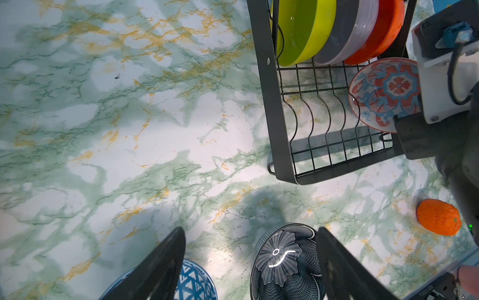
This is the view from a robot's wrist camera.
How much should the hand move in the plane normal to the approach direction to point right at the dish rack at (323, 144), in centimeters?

14.3 right and 5.9 down

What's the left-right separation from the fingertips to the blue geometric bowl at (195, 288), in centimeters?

5.5 left

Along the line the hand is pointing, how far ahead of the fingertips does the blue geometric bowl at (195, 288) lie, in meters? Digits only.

0.030

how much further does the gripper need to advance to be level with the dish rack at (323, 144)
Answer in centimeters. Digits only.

21.7

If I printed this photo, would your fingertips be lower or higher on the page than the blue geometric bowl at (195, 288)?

higher

